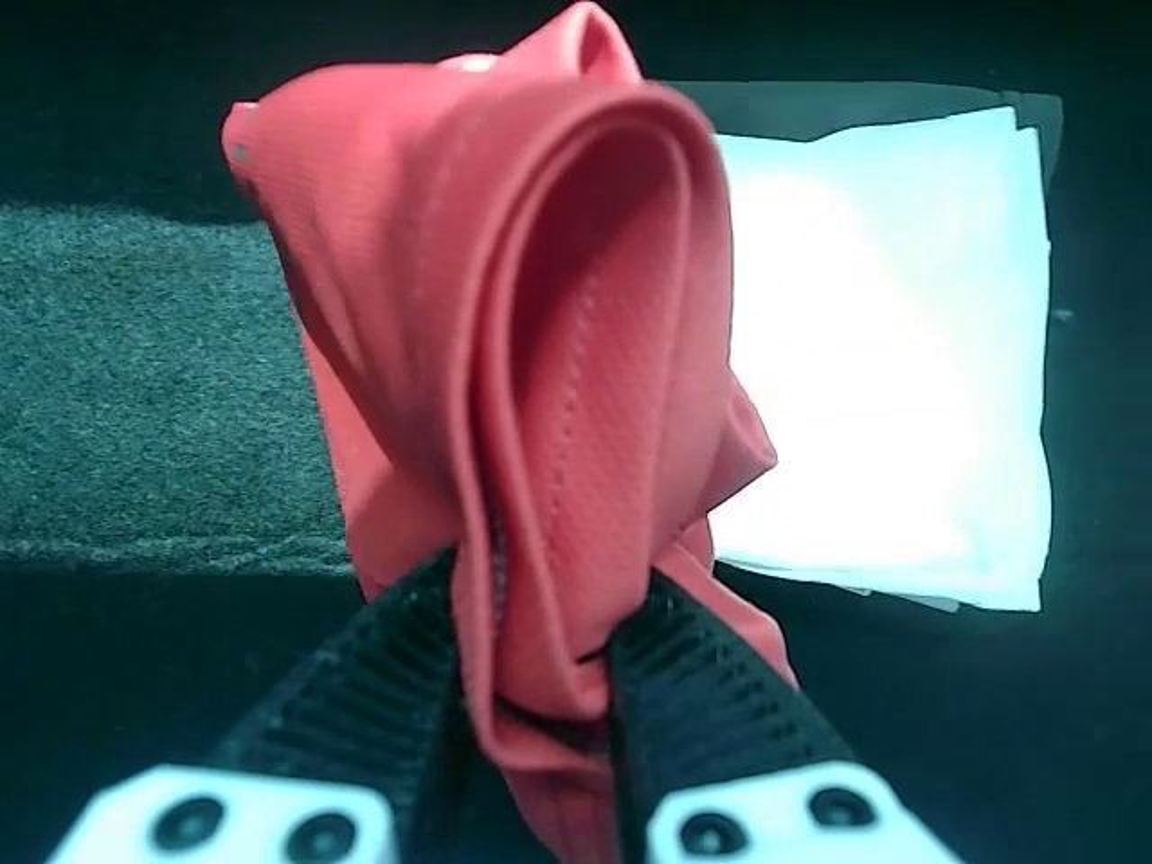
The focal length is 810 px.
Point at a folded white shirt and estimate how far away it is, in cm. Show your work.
Location: (881, 342)
Edge pixels: (881, 126), (881, 589)
Size in pixels = 589 − 126 = 463 px
Real size ≈ 15.9 cm
Distance = focal length × real size ÷ size in pixels = 810 × 15.9 ÷ 463 = 27.8 cm
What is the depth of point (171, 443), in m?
0.256
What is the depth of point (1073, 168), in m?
0.300
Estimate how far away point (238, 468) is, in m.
0.259
